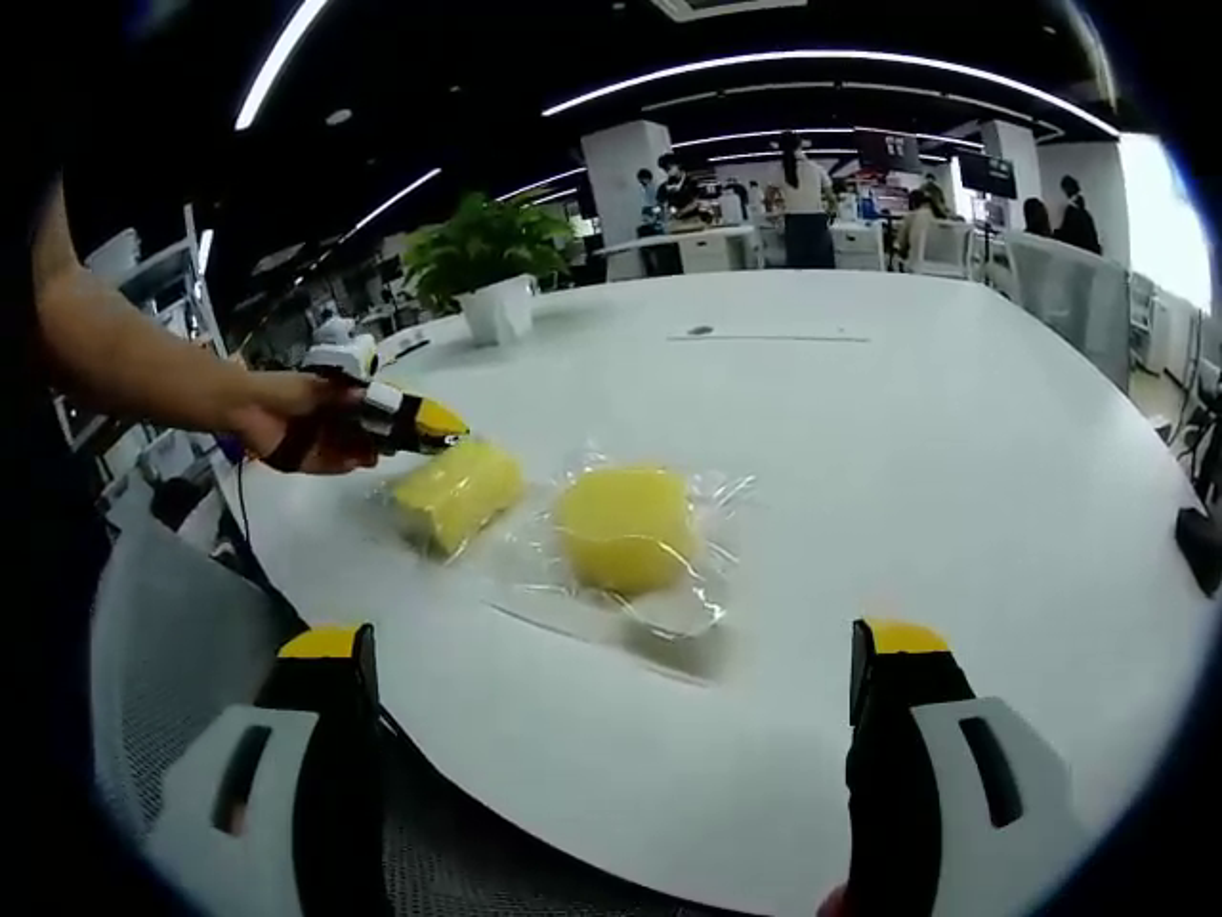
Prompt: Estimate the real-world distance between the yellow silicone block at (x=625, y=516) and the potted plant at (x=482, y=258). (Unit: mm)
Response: Roughly 681 millimeters.

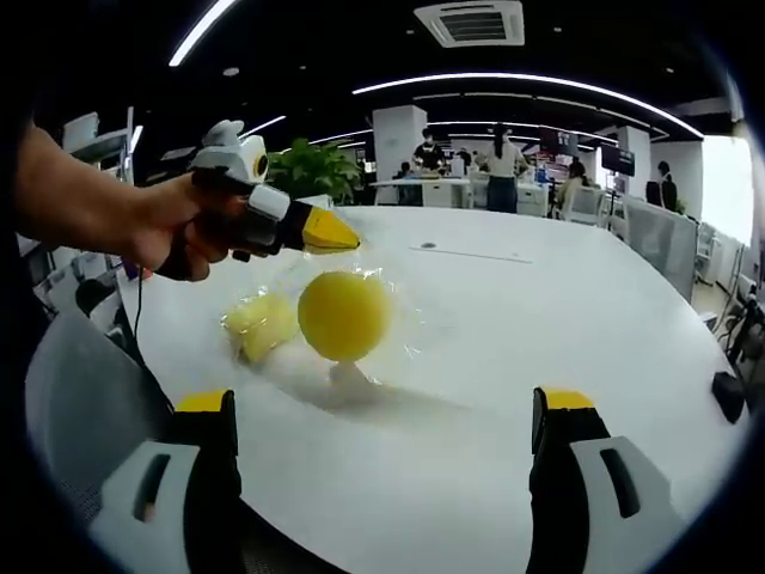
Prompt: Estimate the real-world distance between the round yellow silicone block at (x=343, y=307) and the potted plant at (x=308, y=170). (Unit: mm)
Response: Roughly 667 millimeters.

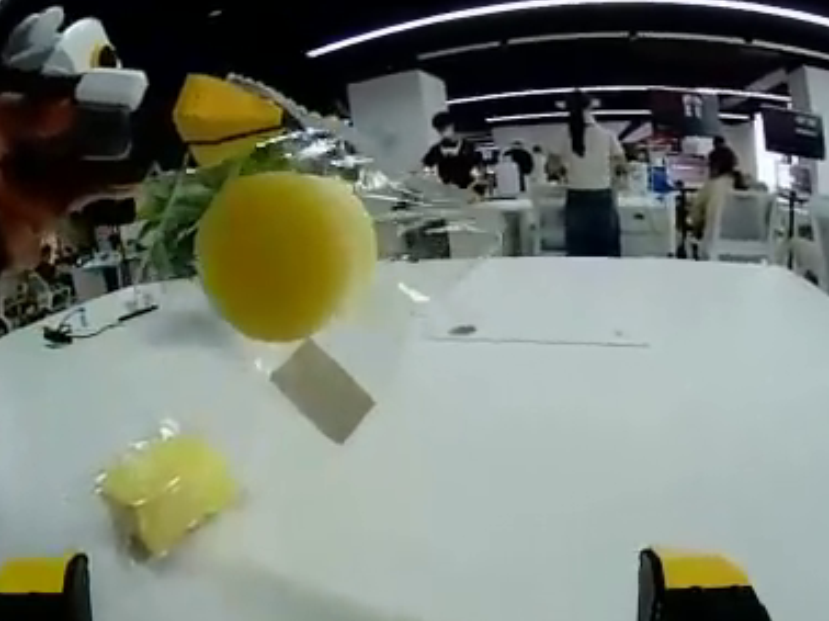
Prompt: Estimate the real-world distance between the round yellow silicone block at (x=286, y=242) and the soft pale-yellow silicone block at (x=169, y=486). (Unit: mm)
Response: Roughly 200 millimeters.

